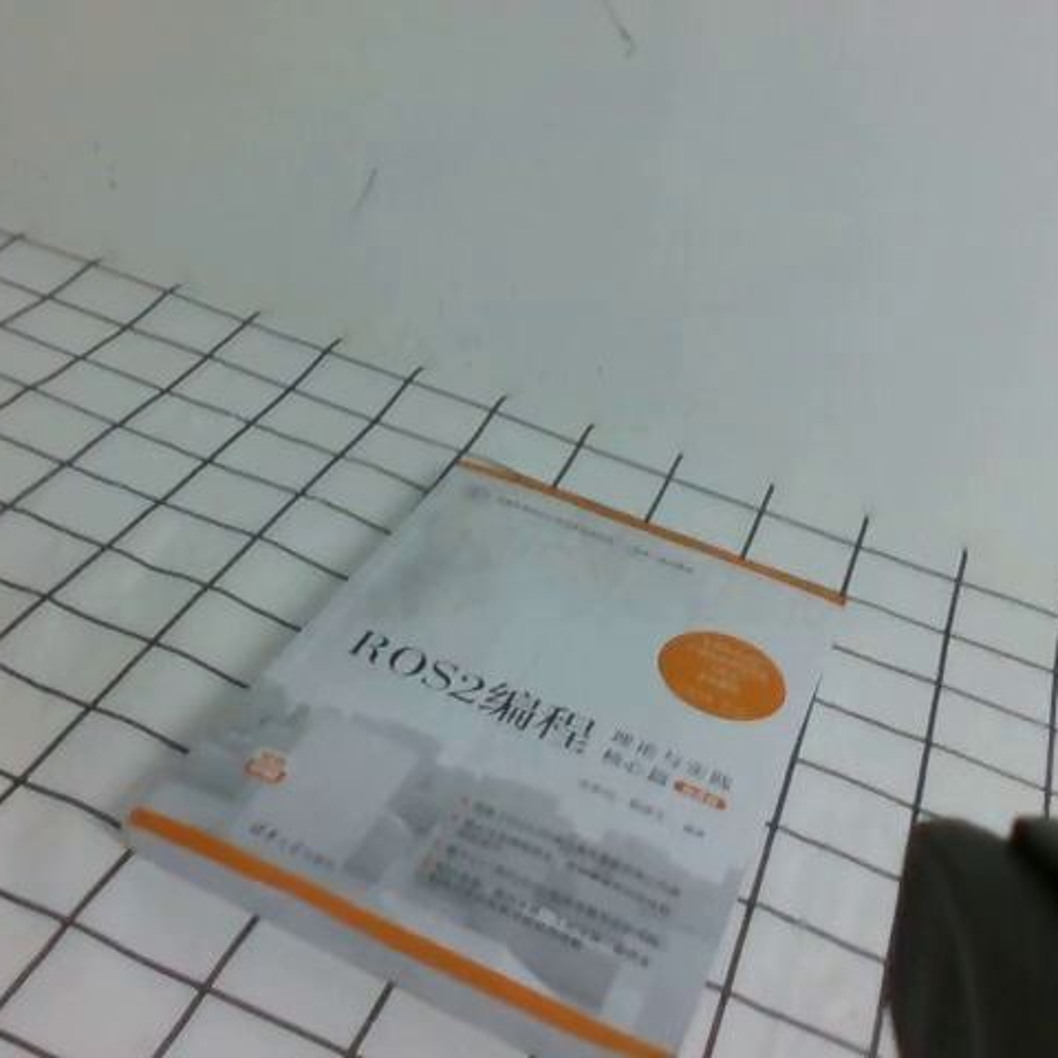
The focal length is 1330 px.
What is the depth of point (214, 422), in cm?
64.9
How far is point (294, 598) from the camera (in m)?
0.555
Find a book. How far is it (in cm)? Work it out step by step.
Pixel: (519, 774)
Endpoints: (275, 664), (757, 852)
Size in pixels = sqrt((757 - 275)^2 + (852 - 664)^2) = 517 px
Physical size ≈ 18.8 cm
Distance from the camera = focal length * physical size / size in pixels = 1330 * 18.8 / 517 = 48.4 cm
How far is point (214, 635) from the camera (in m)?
0.529
